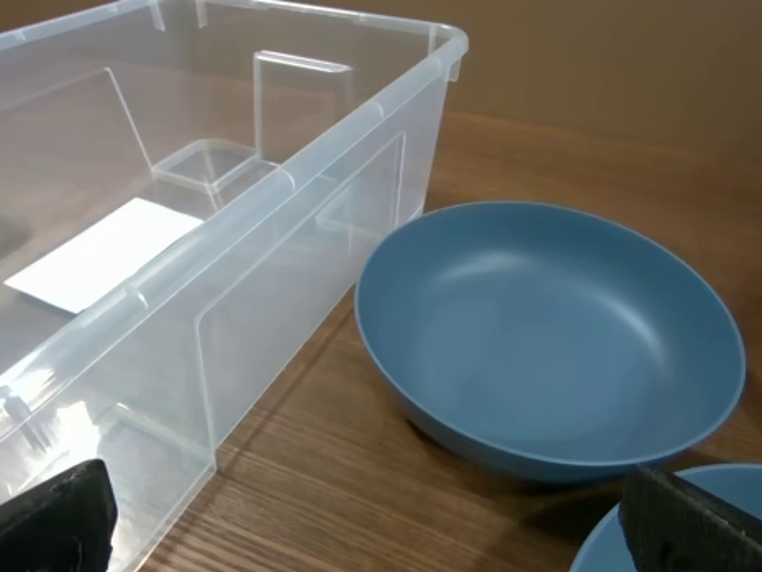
Whether the blue bowl @ 553,336 is to the gripper's right. (Y/N)
Y
Distance from the jaw tips to the blue bowl @ 553,336 along the approach axis? Roughly is fine.
roughly 22 cm
